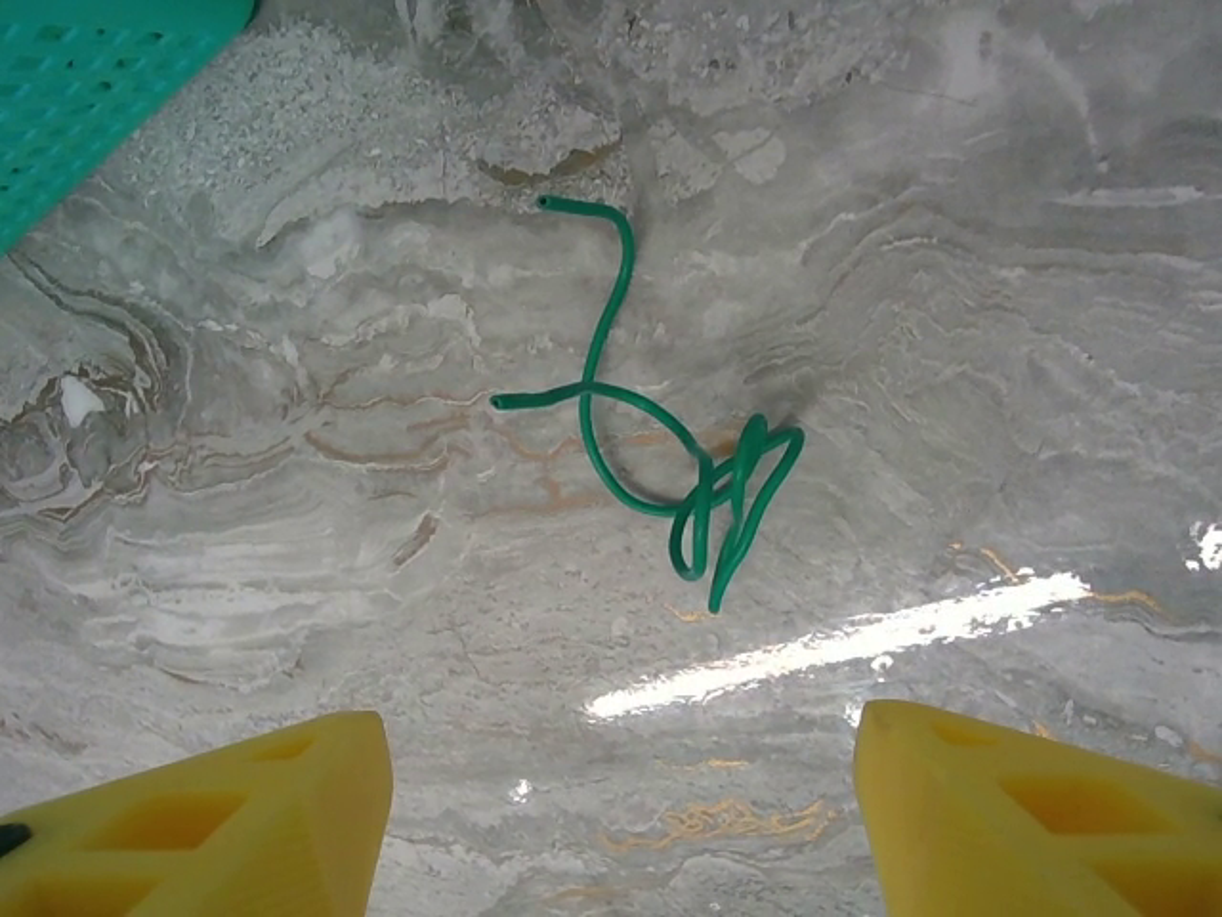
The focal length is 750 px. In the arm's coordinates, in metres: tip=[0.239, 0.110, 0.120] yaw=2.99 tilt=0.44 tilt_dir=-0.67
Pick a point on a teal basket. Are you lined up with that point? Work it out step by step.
Teal basket: at (86, 67)
Going straight down, the gripper lands at: (777, 505)
Offset right in the image ≈ -0.157 m
Offset up in the image ≈ 0.109 m
Image right, in the arm's axes = (cos(yaw), sin(yaw)) = (cos(2.99), sin(2.99)) = (-0.989, 0.151)
Image up, in the arm's axes = (-sin(yaw), cos(yaw)) = (-0.151, -0.989)
Move = offset right * image right + offset up * image up = -0.157 * (-0.989, 0.151) + 0.109 * (-0.151, -0.989) = (0.139, -0.132) m
Target = tip + move = (0.239, 0.110) + (0.139, -0.132) = (0.378, -0.022) m
Length of the move = sqrt(0.139^2 + (-0.132)^2) = 0.192 m
Lined up (within 0.02 m)? 0.192 >= 0.02, so no
